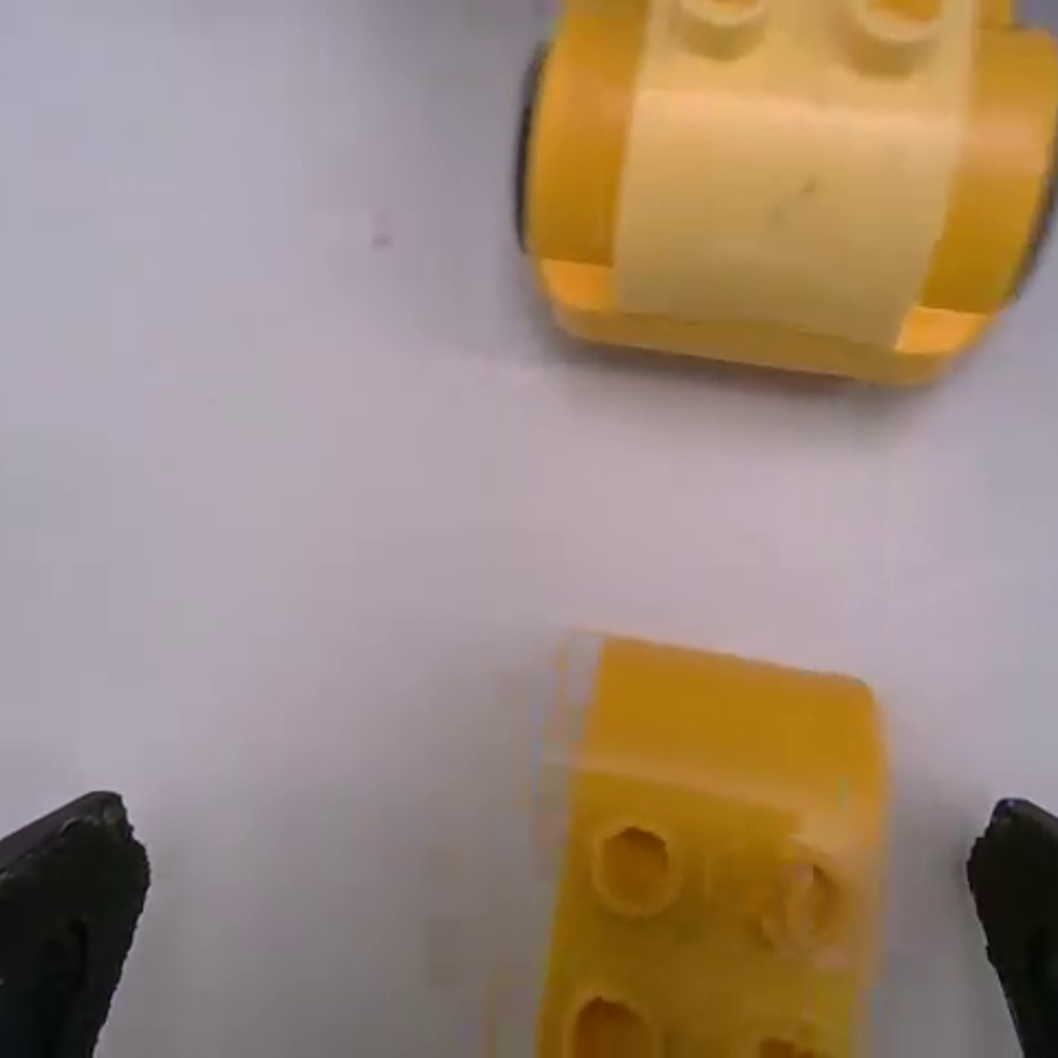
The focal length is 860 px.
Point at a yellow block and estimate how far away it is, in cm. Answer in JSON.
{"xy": [708, 884], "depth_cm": 8.4}
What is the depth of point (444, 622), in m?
0.115
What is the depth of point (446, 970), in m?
0.106
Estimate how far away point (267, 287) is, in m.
0.128
